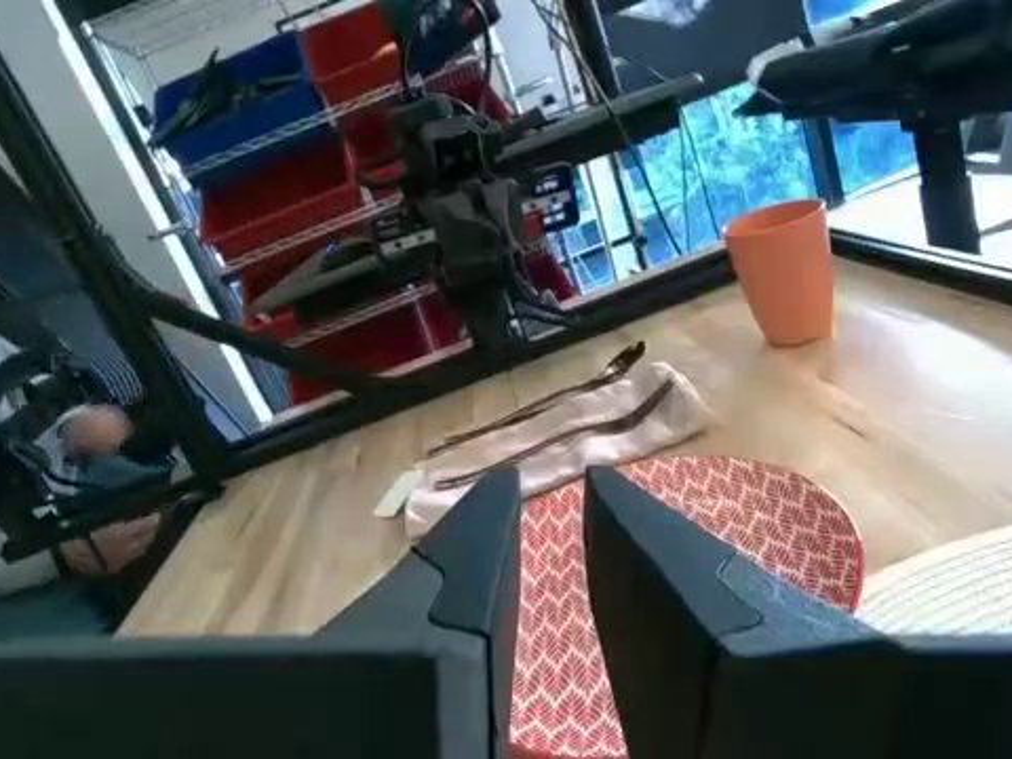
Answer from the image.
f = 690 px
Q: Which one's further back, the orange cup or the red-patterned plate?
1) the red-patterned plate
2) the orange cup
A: 2
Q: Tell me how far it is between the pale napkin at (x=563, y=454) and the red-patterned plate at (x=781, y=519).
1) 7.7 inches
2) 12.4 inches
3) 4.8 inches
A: 1
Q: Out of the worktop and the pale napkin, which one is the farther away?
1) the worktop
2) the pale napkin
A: 2
